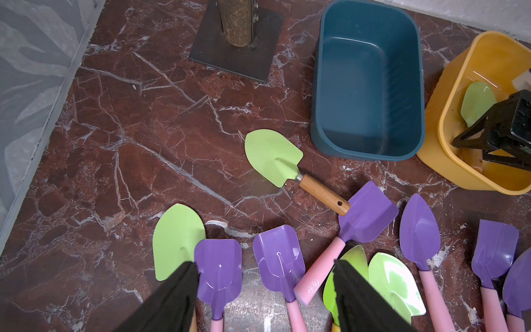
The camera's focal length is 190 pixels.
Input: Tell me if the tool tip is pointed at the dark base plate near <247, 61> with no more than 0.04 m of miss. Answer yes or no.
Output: No.
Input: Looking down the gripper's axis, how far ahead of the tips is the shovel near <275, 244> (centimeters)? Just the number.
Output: 13.1
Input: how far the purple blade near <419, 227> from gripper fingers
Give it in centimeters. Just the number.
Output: 33.8
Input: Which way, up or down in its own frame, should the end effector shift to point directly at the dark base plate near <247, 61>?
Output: up
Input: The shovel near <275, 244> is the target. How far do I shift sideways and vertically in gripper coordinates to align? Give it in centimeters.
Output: right 1.7 / down 13.2
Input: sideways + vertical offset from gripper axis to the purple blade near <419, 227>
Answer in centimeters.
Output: right 25.8 / down 13.8
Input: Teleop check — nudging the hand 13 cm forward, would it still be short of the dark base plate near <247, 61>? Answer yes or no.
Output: Yes.
